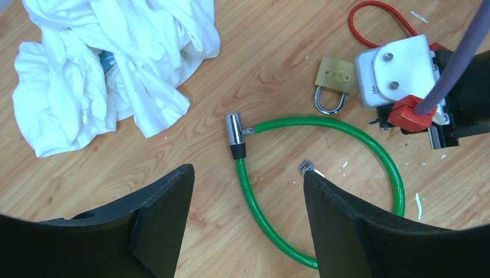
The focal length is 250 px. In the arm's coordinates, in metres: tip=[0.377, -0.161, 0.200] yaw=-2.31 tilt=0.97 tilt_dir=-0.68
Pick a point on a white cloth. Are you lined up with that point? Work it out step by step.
White cloth: pixel (157, 33)
Where the gripper would land, going straight down: (261, 169)
Gap right in the image ~ -0.112 m
Gap up in the image ~ 0.145 m
Image right, in the arm's axes = (cos(yaw), sin(yaw)) = (cos(-2.31), sin(-2.31)) = (-0.674, -0.739)
Image up, in the arm's axes = (-sin(yaw), cos(yaw)) = (0.739, -0.674)
Move = gap right * image right + gap up * image up = -0.112 * (-0.674, -0.739) + 0.145 * (0.739, -0.674) = (0.183, -0.015) m
Goal = tip + move = (0.377, -0.161) + (0.183, -0.015) = (0.560, -0.176) m
Distance to move = sqrt(0.183**2 + (-0.015)**2) = 0.184 m
Lined up (within 0.02 m)? 0.184 >= 0.02, so no
